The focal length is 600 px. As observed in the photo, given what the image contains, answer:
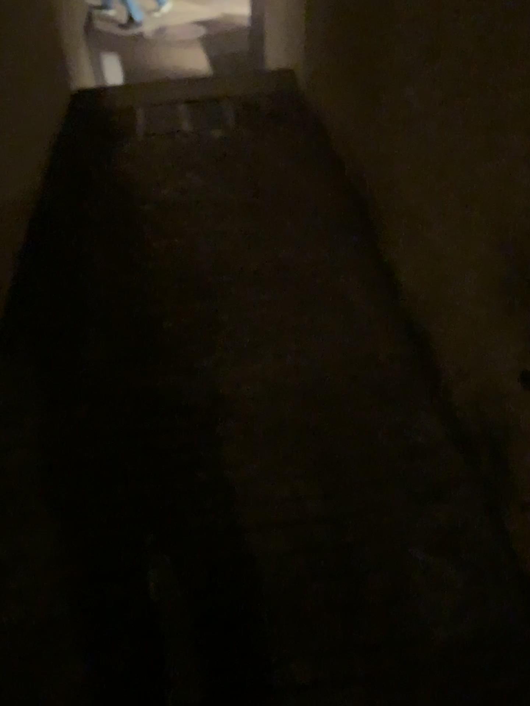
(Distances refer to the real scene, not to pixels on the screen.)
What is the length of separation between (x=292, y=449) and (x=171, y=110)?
7.73 feet

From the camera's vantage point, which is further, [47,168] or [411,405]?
[47,168]

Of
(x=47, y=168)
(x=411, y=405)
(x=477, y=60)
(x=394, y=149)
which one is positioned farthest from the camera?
(x=47, y=168)

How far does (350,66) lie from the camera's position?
2.14 m

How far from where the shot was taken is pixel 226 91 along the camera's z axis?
3385 mm

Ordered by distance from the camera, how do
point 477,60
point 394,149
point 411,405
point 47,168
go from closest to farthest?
point 477,60
point 411,405
point 394,149
point 47,168

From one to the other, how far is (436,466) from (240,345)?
686 millimetres

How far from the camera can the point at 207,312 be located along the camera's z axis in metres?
1.95

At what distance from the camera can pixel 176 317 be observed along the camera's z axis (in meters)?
1.94

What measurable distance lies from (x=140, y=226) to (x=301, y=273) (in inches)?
27.3

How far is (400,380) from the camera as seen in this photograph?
170cm

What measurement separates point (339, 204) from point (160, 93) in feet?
5.24

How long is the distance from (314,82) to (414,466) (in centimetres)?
202

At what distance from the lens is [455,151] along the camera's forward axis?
133cm

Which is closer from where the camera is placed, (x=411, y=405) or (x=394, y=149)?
(x=411, y=405)

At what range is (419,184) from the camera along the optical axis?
62.8 inches

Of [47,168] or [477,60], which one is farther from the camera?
[47,168]

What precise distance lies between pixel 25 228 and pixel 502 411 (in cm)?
185

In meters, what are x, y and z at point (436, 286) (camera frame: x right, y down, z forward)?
(0.45, -0.15, 1.56)

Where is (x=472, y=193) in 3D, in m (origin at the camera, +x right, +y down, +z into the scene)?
(0.45, -0.33, 1.27)

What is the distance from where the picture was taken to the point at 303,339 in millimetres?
1844

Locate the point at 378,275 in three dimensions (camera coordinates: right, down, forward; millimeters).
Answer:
(392, -239, 2039)

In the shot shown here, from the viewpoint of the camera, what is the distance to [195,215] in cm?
239
